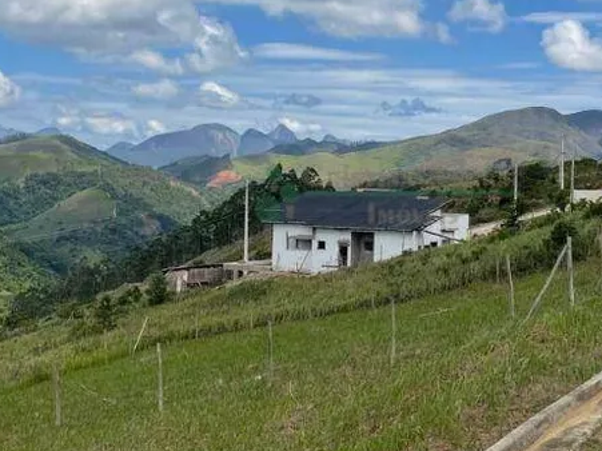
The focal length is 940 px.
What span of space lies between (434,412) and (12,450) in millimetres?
9213

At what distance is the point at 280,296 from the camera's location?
40127 mm

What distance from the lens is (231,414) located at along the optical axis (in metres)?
12.8

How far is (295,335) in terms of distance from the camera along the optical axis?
88.8ft

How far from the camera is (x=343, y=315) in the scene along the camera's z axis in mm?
31132

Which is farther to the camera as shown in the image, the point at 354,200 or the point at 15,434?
the point at 354,200

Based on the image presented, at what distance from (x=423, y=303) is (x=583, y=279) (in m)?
7.37

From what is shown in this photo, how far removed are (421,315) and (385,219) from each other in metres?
42.9

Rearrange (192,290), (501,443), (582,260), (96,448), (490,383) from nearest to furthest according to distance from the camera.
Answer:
(501,443)
(490,383)
(96,448)
(582,260)
(192,290)

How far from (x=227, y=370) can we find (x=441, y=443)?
45.9 feet

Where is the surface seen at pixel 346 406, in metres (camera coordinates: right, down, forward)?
(0.50, 1.94, 10.27)

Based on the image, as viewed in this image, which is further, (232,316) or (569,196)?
(569,196)

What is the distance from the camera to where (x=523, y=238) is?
1638 inches

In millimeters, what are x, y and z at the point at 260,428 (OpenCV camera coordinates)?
(-425, 2208, 10460)

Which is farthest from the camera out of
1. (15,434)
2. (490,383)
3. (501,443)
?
(15,434)

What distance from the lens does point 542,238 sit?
37.2 metres

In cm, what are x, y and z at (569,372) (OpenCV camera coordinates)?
(309, 170, 1084)

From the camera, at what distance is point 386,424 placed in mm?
8931

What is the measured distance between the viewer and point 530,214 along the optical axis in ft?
248

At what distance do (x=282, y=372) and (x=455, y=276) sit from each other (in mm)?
17500

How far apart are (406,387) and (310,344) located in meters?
13.2

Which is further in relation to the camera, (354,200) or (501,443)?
(354,200)

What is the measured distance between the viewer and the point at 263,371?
19725 millimetres
